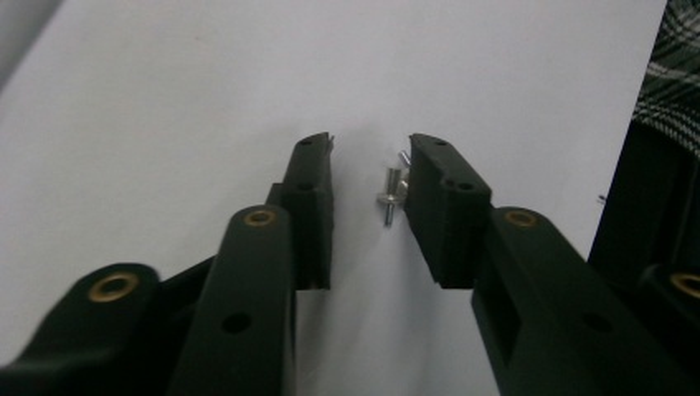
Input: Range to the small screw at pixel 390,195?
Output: It's 4.7 inches away.
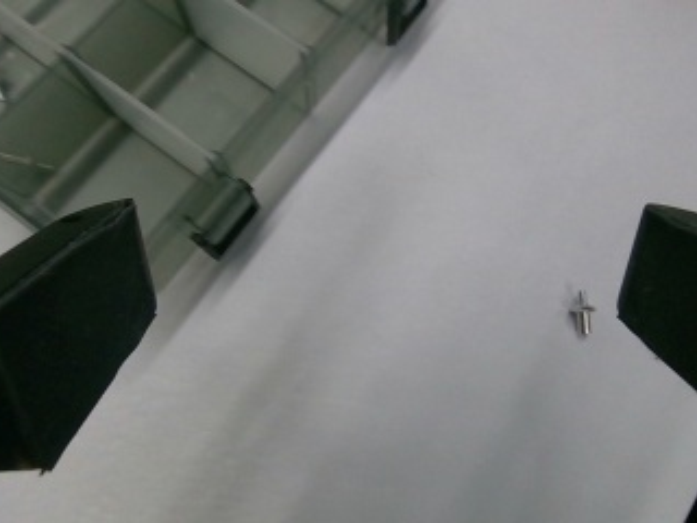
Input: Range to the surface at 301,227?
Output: It's 7.4 inches away.
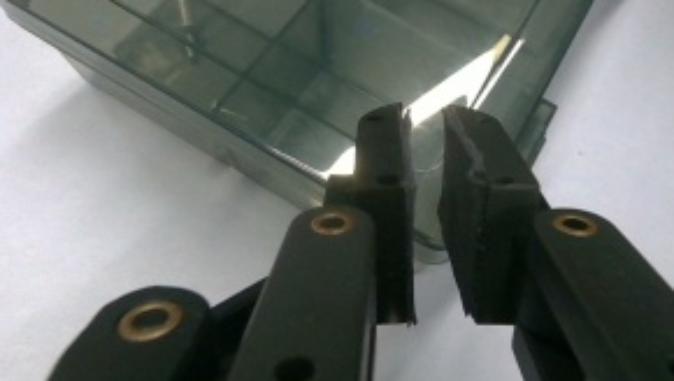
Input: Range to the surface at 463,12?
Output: It's 7.1 inches away.
